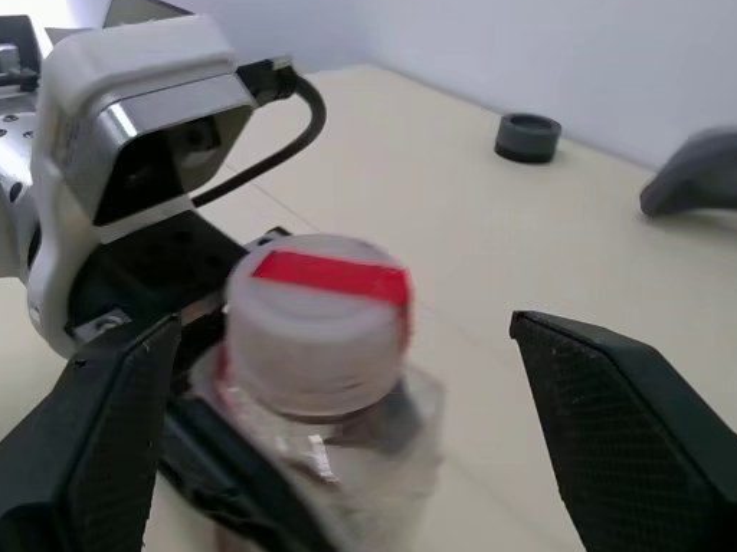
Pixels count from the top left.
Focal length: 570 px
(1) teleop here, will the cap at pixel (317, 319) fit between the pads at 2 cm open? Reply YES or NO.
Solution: NO.
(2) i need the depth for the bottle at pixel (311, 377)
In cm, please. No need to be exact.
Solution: Roughly 11 cm from the viewpoint.
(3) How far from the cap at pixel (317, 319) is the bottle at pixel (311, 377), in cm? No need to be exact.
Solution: Looks like 1 cm.
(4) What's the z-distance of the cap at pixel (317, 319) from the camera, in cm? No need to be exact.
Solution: Roughly 11 cm from the viewpoint.
